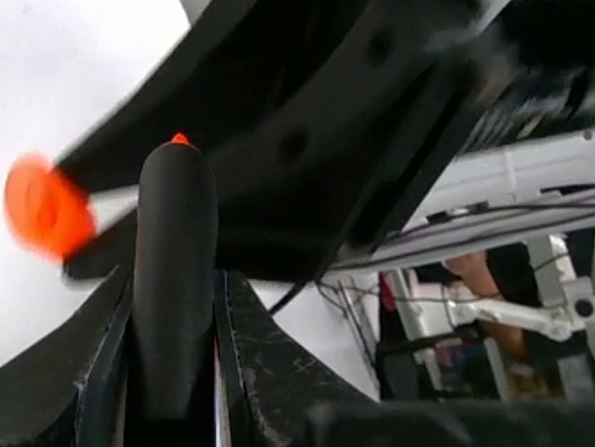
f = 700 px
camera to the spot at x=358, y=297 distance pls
114.0 centimeters
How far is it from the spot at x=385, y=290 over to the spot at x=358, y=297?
34.2 centimeters
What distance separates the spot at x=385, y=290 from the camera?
147.2 centimeters
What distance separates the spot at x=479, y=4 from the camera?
17.0 centimeters
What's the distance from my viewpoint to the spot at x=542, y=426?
3.7 centimeters
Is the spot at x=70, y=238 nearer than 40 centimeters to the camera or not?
yes
